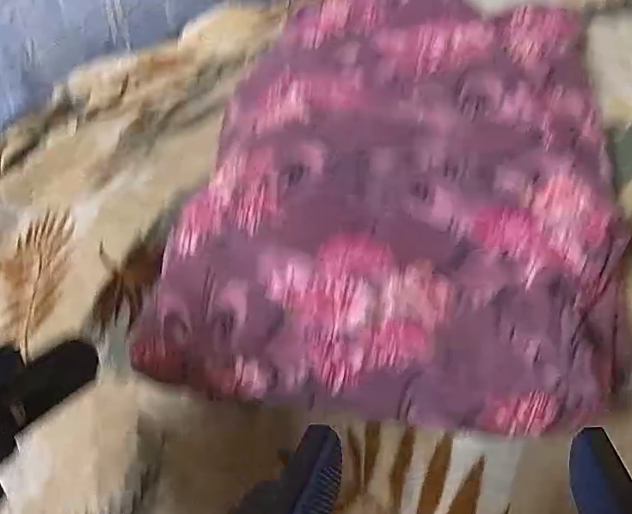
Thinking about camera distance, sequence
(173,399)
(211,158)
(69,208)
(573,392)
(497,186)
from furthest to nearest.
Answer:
(69,208)
(211,158)
(173,399)
(497,186)
(573,392)

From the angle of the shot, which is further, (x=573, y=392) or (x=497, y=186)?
(x=497, y=186)

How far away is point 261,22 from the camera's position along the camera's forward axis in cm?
49.3

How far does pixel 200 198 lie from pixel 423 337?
0.431ft

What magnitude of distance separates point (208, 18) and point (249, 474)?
0.473 m

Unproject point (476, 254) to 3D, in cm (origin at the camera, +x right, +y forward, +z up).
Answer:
(6.2, 19.7, 0.1)

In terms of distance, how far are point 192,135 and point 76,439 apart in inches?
9.60

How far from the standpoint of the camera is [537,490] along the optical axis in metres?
0.176

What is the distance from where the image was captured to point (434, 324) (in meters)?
0.179

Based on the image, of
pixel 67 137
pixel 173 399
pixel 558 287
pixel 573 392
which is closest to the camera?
pixel 573 392

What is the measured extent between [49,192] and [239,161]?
13.39 inches

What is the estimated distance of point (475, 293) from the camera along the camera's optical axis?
0.609 ft

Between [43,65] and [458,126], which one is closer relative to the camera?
[458,126]

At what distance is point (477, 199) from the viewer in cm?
20.1

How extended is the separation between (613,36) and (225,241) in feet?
0.887

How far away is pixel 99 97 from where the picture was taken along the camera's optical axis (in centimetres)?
56.1

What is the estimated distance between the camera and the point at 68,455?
29.4 centimetres

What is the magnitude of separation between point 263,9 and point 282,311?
412mm

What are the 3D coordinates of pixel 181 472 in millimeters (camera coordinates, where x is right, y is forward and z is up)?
(-75, 255, -108)

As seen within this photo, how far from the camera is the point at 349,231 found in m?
0.202

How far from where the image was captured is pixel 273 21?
483mm

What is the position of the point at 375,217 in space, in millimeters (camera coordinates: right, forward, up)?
(23, 205, 15)

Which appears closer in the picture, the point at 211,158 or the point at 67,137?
the point at 211,158
